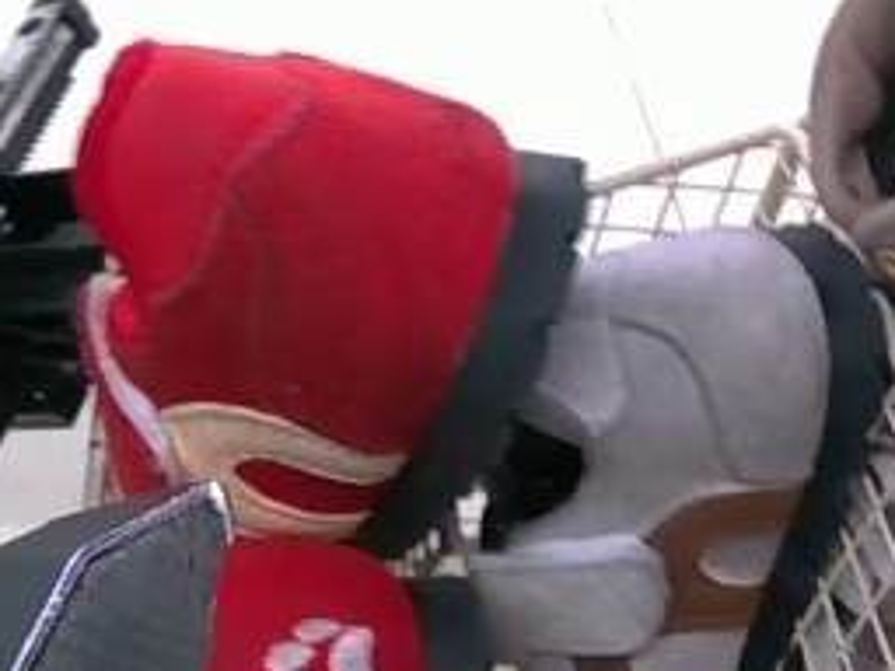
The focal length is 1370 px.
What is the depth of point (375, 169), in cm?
17.9
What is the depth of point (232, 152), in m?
0.172
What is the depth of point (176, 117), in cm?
17.4
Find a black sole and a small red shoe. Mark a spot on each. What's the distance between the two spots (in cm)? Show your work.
Black sole: pixel (466, 435), depth ≈ 19.2 cm
Small red shoe: pixel (337, 242), depth ≈ 17.7 cm
Gap in the image plane ≈ 2.9 cm
Depth gap = 19.2 − 17.7 = 1.5 cm
Total distance = √(gap in the image plane² + depth gap²) = √(2.9² + 1.5²) = 3.3 cm
